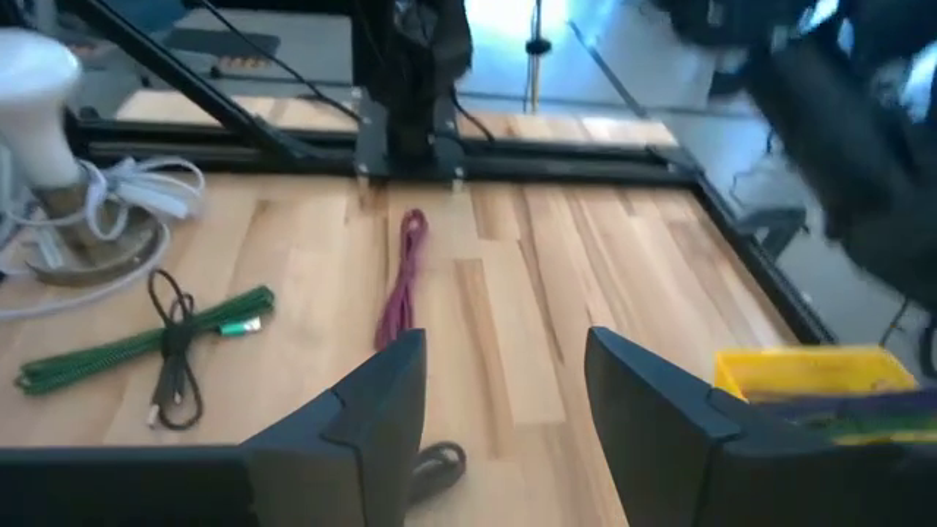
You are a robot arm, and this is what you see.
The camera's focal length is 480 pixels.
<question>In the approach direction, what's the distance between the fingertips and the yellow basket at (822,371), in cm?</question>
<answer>~22.5 cm</answer>
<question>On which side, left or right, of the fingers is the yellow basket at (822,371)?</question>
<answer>right</answer>
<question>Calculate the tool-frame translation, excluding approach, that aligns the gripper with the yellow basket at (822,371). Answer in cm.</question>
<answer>27.3 cm to the right, then 15.4 cm down</answer>
